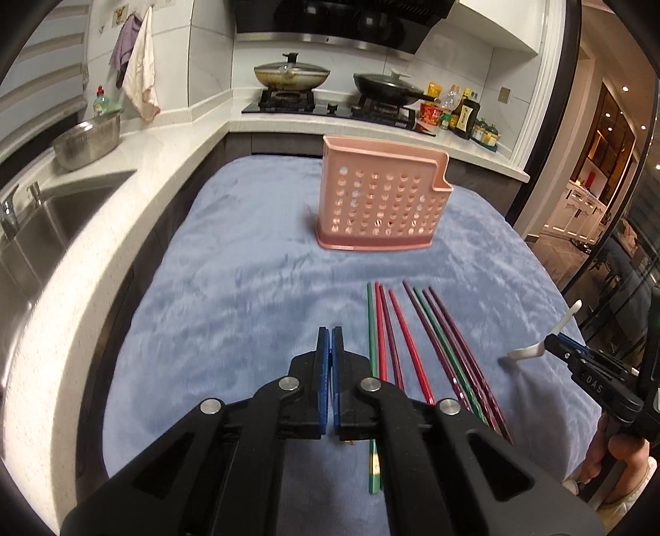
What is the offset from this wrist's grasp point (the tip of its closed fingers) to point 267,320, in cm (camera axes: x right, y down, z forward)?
(-6.6, 2.1, 12.9)

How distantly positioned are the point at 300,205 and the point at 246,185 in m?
0.126

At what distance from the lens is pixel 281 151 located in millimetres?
788

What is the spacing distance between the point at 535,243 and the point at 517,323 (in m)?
2.690

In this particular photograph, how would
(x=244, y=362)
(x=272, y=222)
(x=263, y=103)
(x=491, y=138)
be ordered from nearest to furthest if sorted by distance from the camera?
1. (x=244, y=362)
2. (x=272, y=222)
3. (x=263, y=103)
4. (x=491, y=138)

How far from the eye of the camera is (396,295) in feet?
1.014

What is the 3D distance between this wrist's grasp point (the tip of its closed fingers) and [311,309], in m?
0.149

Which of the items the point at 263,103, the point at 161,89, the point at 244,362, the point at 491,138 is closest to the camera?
the point at 244,362

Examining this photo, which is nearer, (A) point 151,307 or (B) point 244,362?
(B) point 244,362

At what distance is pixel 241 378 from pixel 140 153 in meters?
0.601

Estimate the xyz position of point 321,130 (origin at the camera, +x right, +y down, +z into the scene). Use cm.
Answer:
(-2.7, -44.9, 74.3)

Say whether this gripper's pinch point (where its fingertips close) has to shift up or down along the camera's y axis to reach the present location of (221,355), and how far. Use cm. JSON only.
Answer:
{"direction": "down", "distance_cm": 5.0}

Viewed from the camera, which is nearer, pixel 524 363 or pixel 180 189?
pixel 524 363

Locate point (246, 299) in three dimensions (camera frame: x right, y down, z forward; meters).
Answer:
(-0.094, 0.036, 0.275)

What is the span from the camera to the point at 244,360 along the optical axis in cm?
22.2

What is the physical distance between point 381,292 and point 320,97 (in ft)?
4.033

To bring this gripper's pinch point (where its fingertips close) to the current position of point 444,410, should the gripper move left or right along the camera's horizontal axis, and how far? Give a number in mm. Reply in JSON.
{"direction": "right", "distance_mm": 35}

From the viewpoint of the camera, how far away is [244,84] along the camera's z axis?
1.024 meters

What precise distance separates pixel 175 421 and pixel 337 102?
4.364ft

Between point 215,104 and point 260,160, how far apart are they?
0.578 metres

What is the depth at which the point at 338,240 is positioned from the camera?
35.2 centimetres

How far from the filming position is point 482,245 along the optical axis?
0.412m

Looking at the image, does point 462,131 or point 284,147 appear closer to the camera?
point 284,147

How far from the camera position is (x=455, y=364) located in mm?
246

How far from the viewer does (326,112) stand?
838mm

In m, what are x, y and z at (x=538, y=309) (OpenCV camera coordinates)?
(0.348, 0.070, 0.314)

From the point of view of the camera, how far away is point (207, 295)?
0.881 feet
